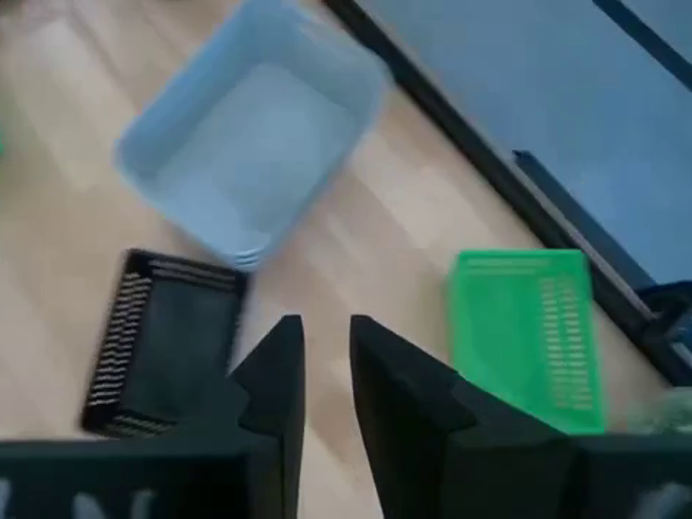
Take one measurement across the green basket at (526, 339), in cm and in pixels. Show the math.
Real size ≈ 12.2 cm
Edges: (449, 346), (594, 338)
Size in pixels = √((594 − 449)² + (346 − 338)²) = 145 px
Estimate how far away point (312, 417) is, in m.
0.42
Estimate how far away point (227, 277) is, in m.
0.43
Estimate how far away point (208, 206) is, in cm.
44.9
